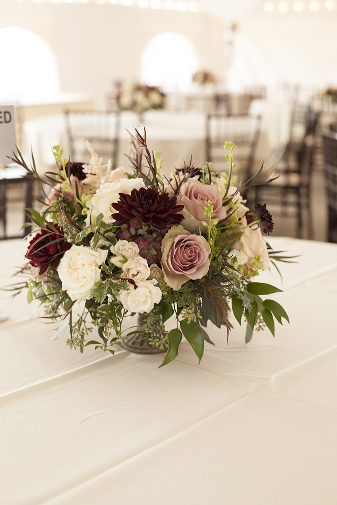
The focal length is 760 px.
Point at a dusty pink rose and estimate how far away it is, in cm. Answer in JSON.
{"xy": [184, 257], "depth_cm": 104.0}
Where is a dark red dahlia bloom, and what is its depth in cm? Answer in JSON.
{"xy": [147, 209], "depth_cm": 103.8}
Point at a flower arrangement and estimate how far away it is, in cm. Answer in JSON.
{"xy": [148, 251], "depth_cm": 106.5}
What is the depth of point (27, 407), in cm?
104.8
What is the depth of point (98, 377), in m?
1.12
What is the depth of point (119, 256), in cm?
106.4
